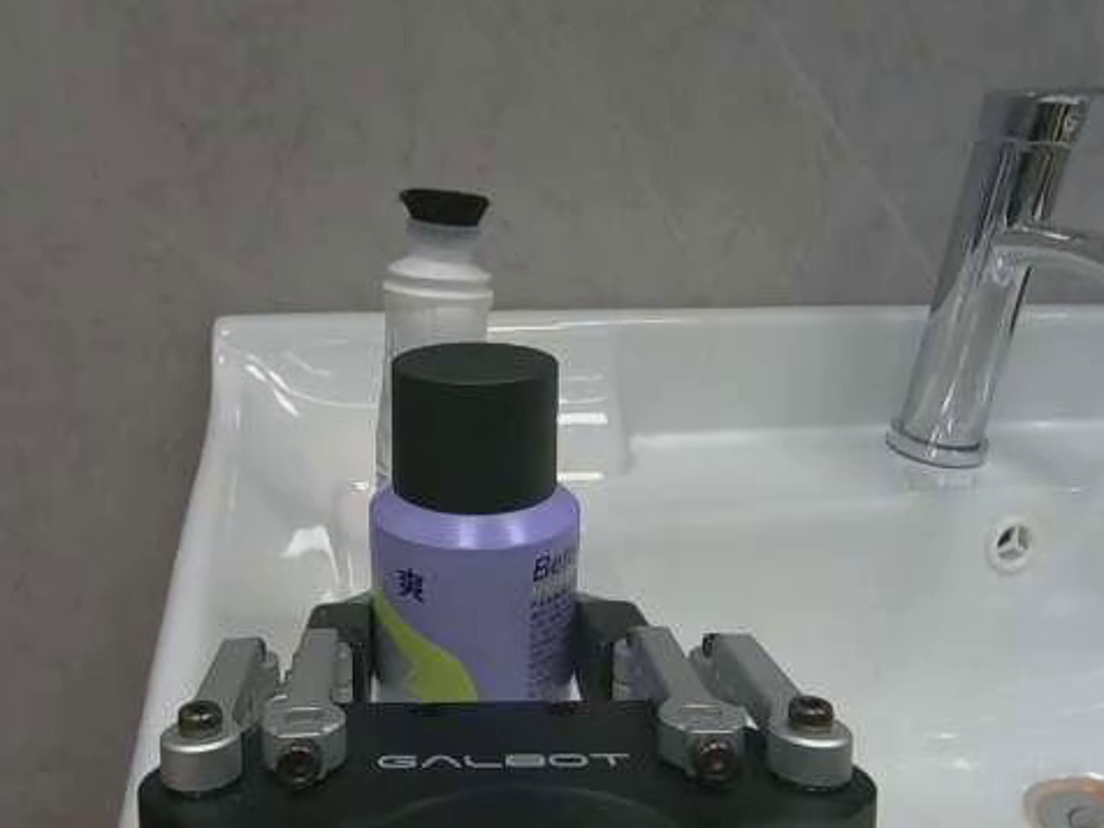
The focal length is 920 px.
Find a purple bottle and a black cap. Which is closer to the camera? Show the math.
Purple bottle: pixel (476, 527), depth: about 19.7 cm
Black cap: pixel (430, 205), depth: about 31.6 cm
Depths: 19.7 < 31.6
Answer: purple bottle
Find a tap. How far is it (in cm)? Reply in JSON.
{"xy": [1003, 237], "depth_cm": 44.5}
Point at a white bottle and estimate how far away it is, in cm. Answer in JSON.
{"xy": [434, 291], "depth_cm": 31.7}
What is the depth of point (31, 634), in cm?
52.6
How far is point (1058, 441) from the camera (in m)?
0.53
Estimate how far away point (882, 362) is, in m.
0.53
